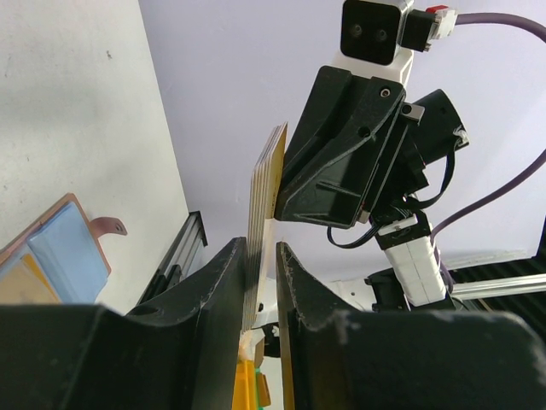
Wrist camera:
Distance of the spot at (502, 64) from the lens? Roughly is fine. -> 71 cm
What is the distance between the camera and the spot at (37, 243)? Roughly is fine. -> 27 cm
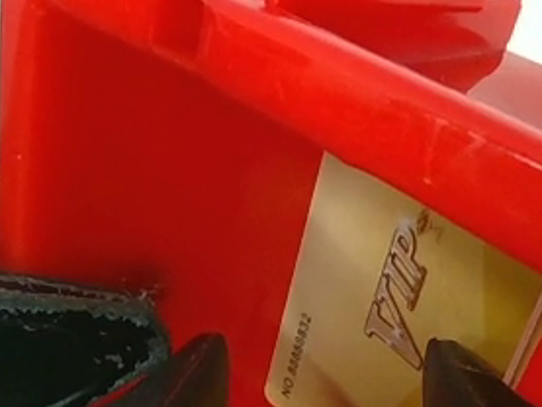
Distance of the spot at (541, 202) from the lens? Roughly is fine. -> 7 cm
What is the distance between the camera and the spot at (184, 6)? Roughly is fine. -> 9 cm
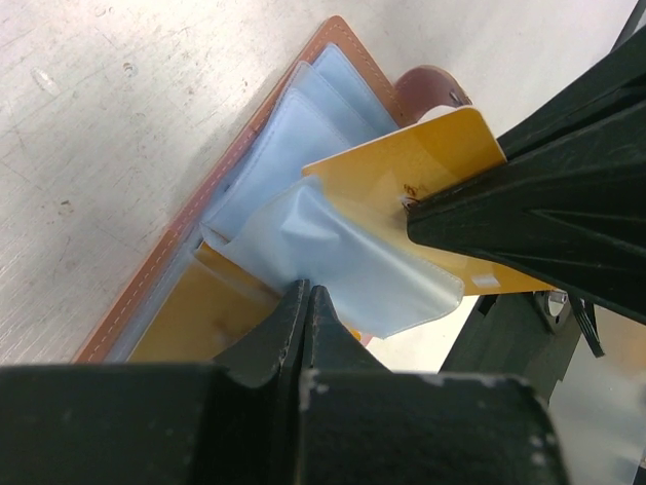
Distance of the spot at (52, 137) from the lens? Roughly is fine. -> 11 cm
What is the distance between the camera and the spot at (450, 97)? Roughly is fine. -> 16 cm
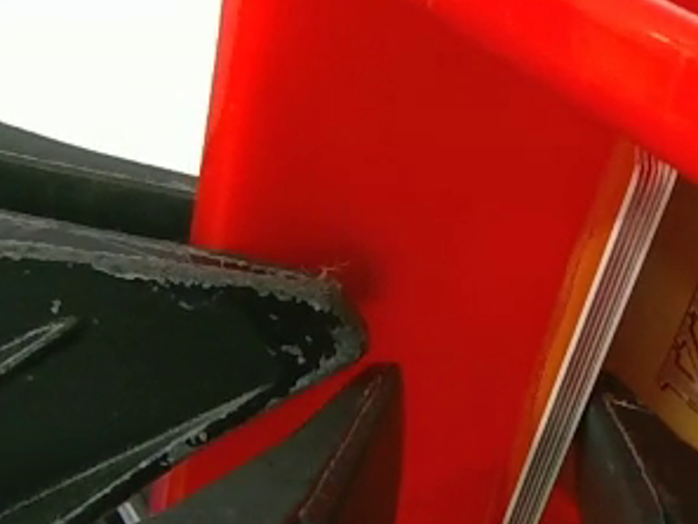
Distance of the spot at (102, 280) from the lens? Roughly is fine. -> 12 cm
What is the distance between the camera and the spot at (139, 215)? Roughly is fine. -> 14 cm
